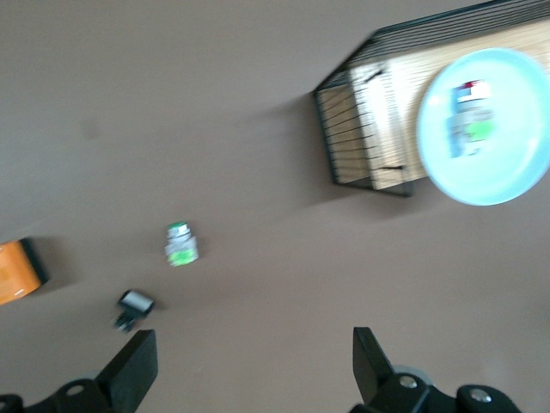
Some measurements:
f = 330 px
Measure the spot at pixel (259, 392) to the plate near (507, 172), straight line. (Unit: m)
~0.534 metres

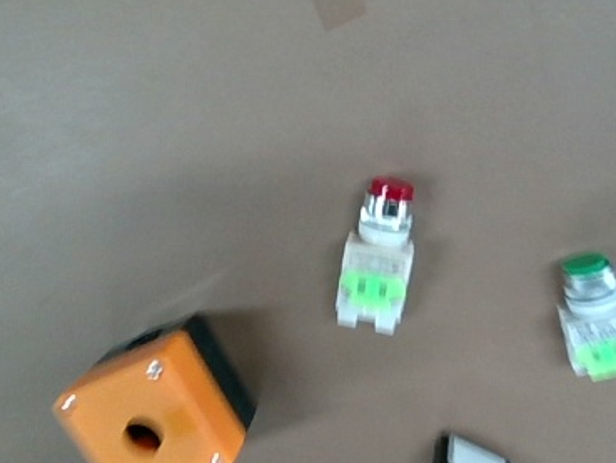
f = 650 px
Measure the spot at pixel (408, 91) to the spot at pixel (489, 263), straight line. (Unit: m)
~0.105 metres

